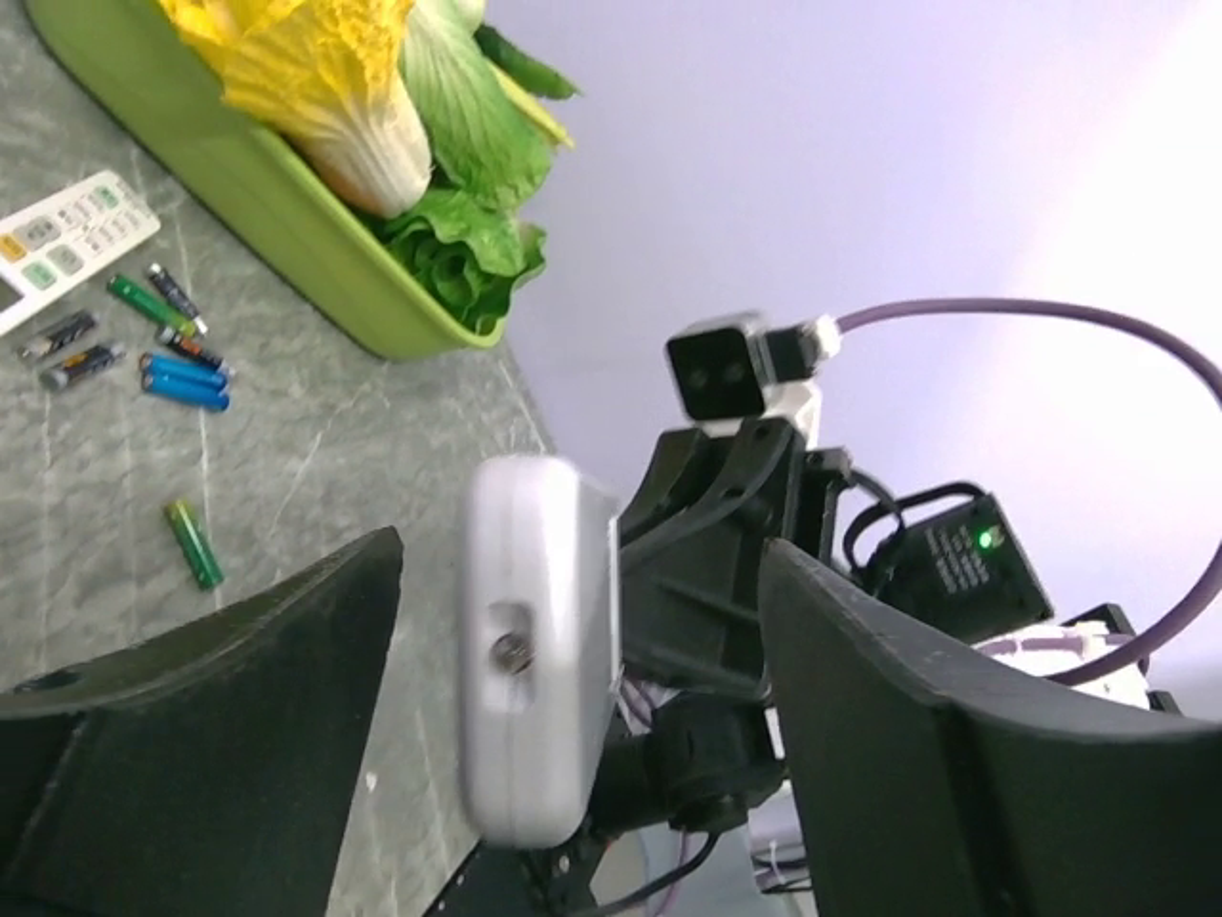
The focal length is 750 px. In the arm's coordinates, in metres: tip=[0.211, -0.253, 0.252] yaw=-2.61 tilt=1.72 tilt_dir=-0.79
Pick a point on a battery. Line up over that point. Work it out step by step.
Battery: pixel (180, 516)
Going straight down, the gripper lands: left of the picture
Offset right in the picture ~ -0.002 m
Offset up in the picture ~ 0.156 m
Picture right, in the arm's axes = (cos(yaw), sin(yaw)) = (cos(-2.61), sin(-2.61)) = (-0.862, -0.507)
Picture up, in the arm's axes = (-sin(yaw), cos(yaw)) = (0.507, -0.862)
Move = offset right * picture right + offset up * picture up = -0.002 * (-0.862, -0.507) + 0.156 * (0.507, -0.862) = (0.081, -0.133) m
New position = tip + move = (0.211, -0.253) + (0.081, -0.133) = (0.292, -0.386) m
Length of the move = sqrt(0.081**2 + (-0.133)**2) = 0.156 m
Lined up before moving (within 0.02 m)? 0.156 >= 0.02, so no
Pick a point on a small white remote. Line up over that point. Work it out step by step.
Small white remote: pixel (65, 237)
Going straight down, the gripper lands: left of the picture
Offset right in the picture ~ -0.122 m (as if seen from straight overhead; perspective puts the point's pixel right of the landing spot)
Offset up in the picture ~ 0.218 m
Picture right, in the arm's axes = (cos(yaw), sin(yaw)) = (cos(-2.61), sin(-2.61)) = (-0.862, -0.507)
Picture up, in the arm's axes = (-sin(yaw), cos(yaw)) = (0.507, -0.862)
Move = offset right * picture right + offset up * picture up = -0.122 * (-0.862, -0.507) + 0.218 * (0.507, -0.862) = (0.216, -0.126) m
New position = tip + move = (0.211, -0.253) + (0.216, -0.126) = (0.427, -0.379) m
Length of the move = sqrt(0.216**2 + (-0.126)**2) = 0.250 m
Lined up before moving (within 0.02 m)? 0.250 >= 0.02, so no
